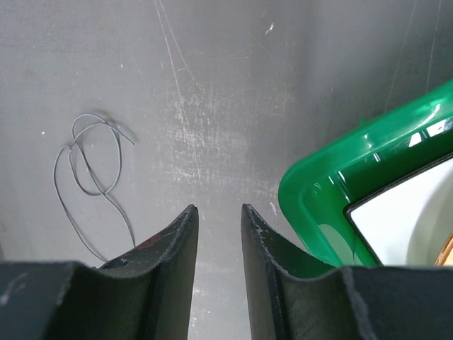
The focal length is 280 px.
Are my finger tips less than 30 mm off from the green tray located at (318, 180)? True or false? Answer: false
